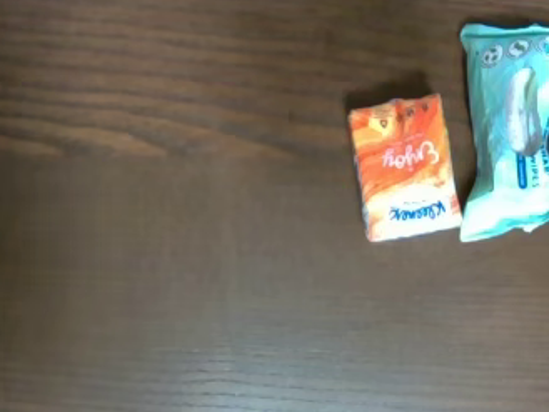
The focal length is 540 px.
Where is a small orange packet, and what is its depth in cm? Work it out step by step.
Pixel: (396, 127)
Edge pixels: (393, 102), (415, 234)
Span in the image = √((415 − 393)² + (234 − 102)²) = 134 px
Actual span ≈ 7.4 cm
Depth = focal length × actual span ÷ span in the image = 540 × 7.4 ÷ 134 = 29.8 cm
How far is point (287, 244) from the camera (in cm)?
32.3
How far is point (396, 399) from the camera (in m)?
0.328
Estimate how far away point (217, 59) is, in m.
0.318
